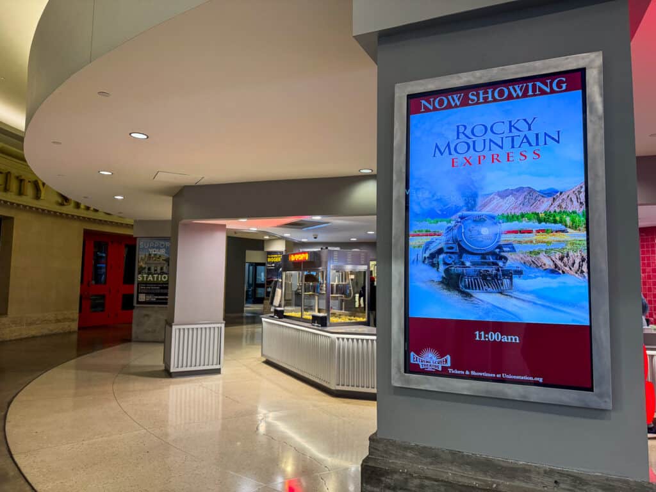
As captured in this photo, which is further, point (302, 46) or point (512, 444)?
point (302, 46)

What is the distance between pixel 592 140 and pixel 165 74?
8.17 ft

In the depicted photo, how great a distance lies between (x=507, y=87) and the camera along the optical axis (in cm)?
136

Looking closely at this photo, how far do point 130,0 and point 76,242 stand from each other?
10.6m

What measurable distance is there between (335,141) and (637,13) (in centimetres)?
275

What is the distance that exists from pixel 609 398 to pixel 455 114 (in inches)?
37.6

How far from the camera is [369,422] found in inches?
181

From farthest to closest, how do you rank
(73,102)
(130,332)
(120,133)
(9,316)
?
1. (130,332)
2. (9,316)
3. (120,133)
4. (73,102)

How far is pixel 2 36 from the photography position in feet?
19.2

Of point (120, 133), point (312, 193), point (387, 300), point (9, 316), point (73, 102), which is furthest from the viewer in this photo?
point (9, 316)

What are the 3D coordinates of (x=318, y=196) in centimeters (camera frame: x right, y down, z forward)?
(-12, -64, 561)

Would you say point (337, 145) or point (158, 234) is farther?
point (158, 234)

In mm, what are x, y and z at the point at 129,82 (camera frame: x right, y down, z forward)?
(-1340, -1098, 2893)

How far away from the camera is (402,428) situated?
4.66 feet

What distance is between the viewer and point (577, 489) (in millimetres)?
1179

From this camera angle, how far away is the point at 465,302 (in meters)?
1.36

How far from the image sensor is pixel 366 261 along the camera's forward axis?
6.80m

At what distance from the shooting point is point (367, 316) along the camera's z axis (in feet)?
21.4

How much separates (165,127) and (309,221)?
16.3 ft

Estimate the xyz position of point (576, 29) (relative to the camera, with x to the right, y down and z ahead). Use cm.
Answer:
(76, -66, 131)

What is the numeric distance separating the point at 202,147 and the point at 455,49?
3.35 m

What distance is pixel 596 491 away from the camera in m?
1.16

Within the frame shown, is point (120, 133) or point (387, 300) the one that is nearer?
point (387, 300)
